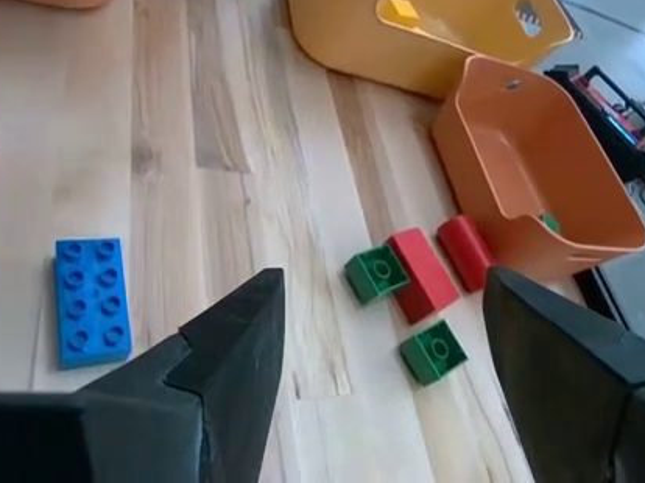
Q1. Counting pixel columns from the left edge, does the blue block at (92, 303) sit in a lower-numbered column than the green brick at (435, 356)?
A1. Yes

Q2. Is the list [the green brick at (435, 356), the blue block at (92, 303)] already sorted by image x from largest to smallest, with x growing rightward?
A2. Yes

